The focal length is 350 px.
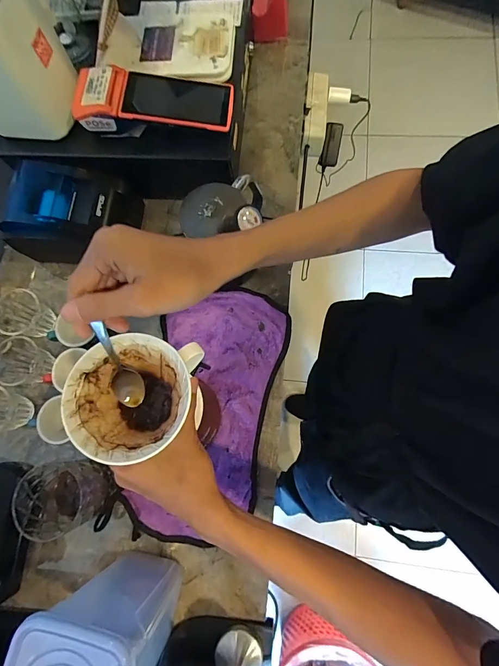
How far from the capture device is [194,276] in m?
0.251

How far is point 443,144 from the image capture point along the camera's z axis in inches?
69.20

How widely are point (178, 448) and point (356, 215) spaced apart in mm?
270

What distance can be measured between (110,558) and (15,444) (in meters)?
0.221

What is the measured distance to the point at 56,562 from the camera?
18.56 inches

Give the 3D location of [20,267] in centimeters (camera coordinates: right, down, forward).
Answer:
(-39.2, -11.2, 59.1)

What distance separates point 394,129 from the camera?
5.345 feet

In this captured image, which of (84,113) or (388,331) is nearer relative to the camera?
(388,331)

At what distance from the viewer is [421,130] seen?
1.665 m

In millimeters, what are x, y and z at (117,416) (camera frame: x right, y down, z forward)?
(-132, 83, 344)

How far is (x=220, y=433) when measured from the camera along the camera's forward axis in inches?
19.31

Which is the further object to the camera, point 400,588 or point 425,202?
point 425,202

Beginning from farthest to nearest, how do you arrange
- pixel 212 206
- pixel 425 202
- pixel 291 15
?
pixel 291 15
pixel 212 206
pixel 425 202

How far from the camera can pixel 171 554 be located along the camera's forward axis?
46.0 centimetres

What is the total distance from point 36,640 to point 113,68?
25.33 inches

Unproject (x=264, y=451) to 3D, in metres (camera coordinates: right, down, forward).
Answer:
(0.021, 0.167, 0.488)

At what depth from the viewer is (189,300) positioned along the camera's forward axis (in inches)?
10.08

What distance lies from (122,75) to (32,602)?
72.8 cm

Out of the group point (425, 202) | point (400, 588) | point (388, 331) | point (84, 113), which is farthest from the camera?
point (84, 113)

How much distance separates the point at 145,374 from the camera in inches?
13.91

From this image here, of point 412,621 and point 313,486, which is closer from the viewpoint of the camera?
point 412,621

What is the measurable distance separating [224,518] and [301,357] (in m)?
1.142

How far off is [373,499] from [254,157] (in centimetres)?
55.8
